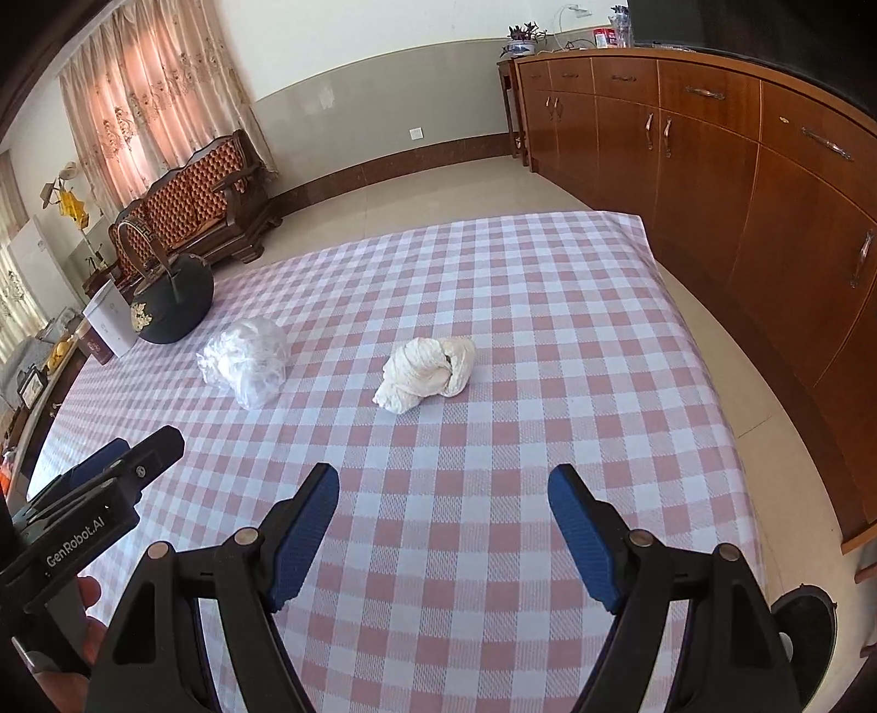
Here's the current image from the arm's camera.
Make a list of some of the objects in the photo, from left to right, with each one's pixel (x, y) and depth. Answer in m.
1. brown wooden sofa: [214, 207], 1.738 m
2. clear plastic bag: [250, 357], 0.210 m
3. white cloth: [422, 368], 0.181 m
4. wooden cabinet: [539, 108], 1.294 m
5. wooden cabinet: [575, 118], 1.050 m
6. wooden cabinet: [628, 133], 0.791 m

